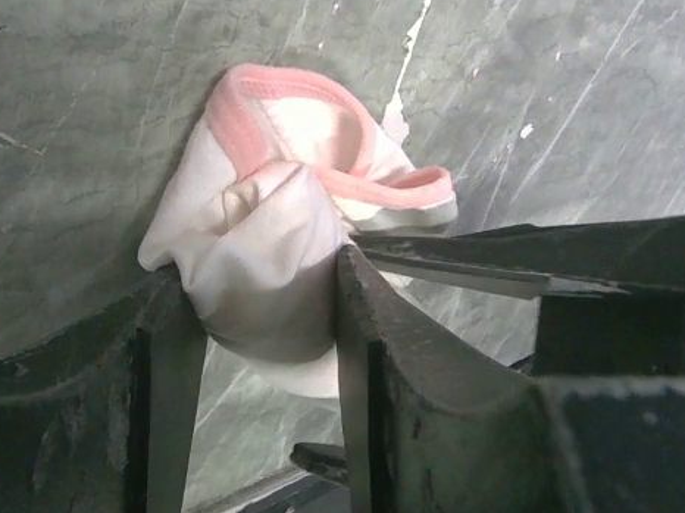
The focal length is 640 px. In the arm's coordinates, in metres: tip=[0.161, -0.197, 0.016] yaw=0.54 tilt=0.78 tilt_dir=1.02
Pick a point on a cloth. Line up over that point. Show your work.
Cloth: at (293, 178)
Where the gripper would land: (267, 253)
Offset right in the picture ≈ 0.005 m
Offset up in the picture ≈ 0.022 m
Picture right, in the arm's axes = (cos(yaw), sin(yaw)) = (cos(0.54), sin(0.54)) = (0.858, 0.514)
Picture up, in the arm's axes = (-sin(yaw), cos(yaw)) = (-0.514, 0.858)
Move = offset right × picture right + offset up × picture up = 0.005 × (0.858, 0.514) + 0.022 × (-0.514, 0.858) = (-0.007, 0.021) m
New position = tip + move = (0.161, -0.197) + (-0.007, 0.021) = (0.154, -0.176) m
Distance to move = √((-0.007)² + 0.021²) = 0.022 m
Lined up before the move (within 0.02 m)? 0.022 ≥ 0.02, so no
